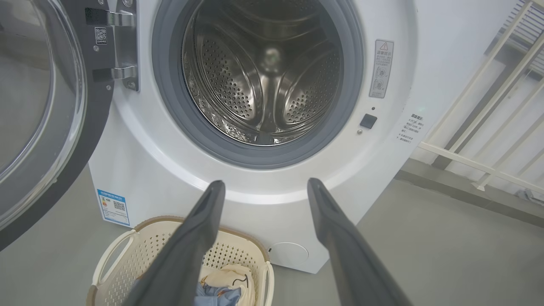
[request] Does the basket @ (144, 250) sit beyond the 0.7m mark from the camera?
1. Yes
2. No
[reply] 2
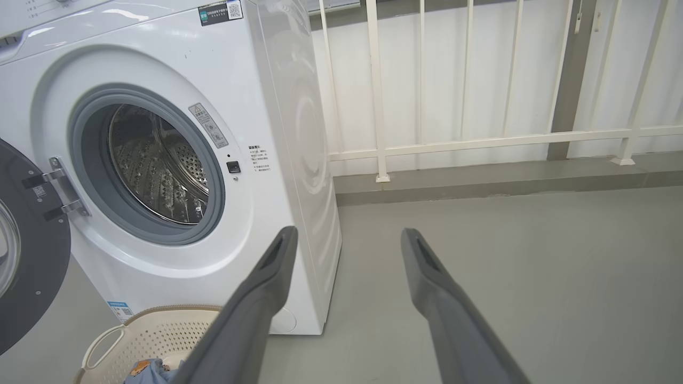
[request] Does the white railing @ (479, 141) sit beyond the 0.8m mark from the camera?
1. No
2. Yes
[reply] 2
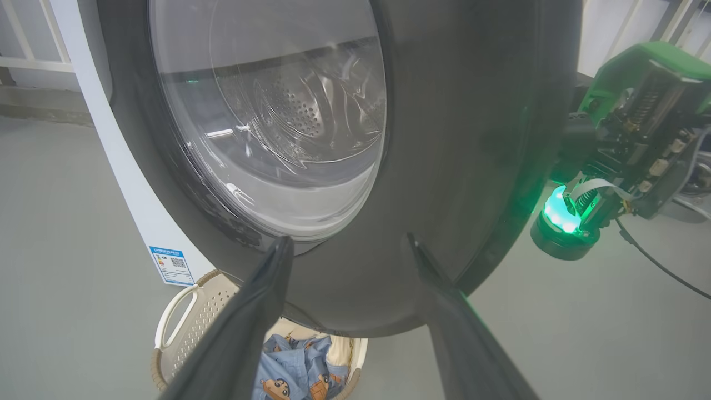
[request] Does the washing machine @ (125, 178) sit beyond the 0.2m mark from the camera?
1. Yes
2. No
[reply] 1
